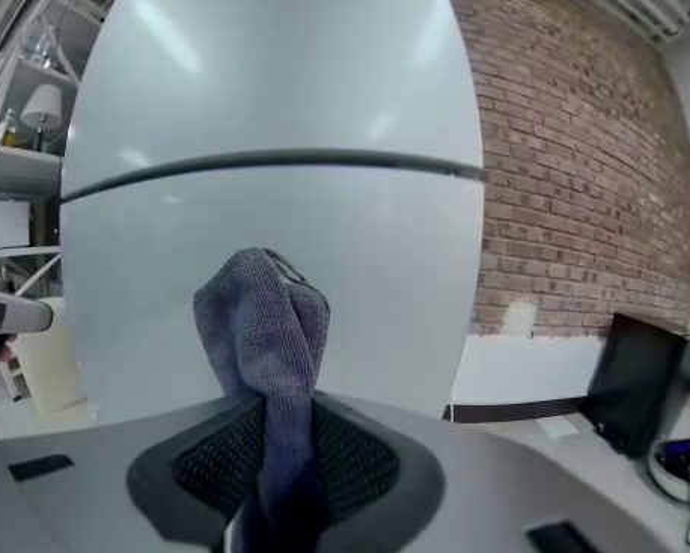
What distance separates the point at (357,273) from the camera?
A. 17.4 centimeters
B. 36.4 centimeters
Answer: A
Depth of the point at (98,394) from the viewer?
A. 87.2 centimeters
B. 8.9 centimeters
C. 40.7 centimeters
D. 19.0 centimeters
Answer: D
How far is it from the point at (98,394) over to the point at (357,273)?
A. 41.1 centimeters
B. 70.5 centimeters
Answer: A
What depth would a depth sensor at the camera report for the point at (425,255)?
A. 7.8 centimeters
B. 26.0 centimeters
C. 17.4 centimeters
D. 11.7 centimeters
Answer: C
